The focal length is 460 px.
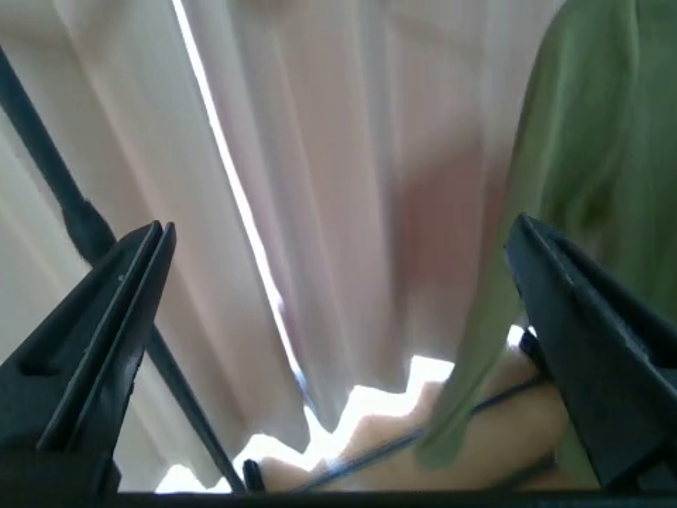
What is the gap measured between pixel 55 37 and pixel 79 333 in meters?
0.480

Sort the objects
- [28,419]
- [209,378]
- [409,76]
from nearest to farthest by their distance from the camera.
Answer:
[28,419] → [409,76] → [209,378]

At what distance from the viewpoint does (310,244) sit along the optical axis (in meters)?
0.718

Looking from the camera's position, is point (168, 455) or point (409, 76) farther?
point (168, 455)

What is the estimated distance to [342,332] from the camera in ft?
2.970

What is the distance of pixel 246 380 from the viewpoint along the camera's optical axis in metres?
0.885

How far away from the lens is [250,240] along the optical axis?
25.53 inches

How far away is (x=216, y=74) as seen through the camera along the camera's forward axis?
0.493 m

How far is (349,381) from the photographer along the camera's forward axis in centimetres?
104.0

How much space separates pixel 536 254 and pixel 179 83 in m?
0.448

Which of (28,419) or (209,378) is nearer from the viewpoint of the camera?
(28,419)

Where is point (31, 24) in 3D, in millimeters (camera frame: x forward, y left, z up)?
(431, 302, 226)

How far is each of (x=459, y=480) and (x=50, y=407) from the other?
1016 millimetres

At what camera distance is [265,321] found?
755mm

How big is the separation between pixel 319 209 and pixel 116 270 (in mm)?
584

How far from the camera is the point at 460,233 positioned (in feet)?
2.813

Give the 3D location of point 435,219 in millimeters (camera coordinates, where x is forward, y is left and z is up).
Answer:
(820, -164, 61)

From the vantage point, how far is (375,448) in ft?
3.353

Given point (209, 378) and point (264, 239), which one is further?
point (209, 378)

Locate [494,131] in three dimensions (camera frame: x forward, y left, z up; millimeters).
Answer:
(741, -240, 191)

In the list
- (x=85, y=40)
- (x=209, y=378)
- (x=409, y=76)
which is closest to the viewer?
(x=85, y=40)

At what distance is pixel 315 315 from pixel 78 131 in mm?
463

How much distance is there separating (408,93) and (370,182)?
0.135 meters
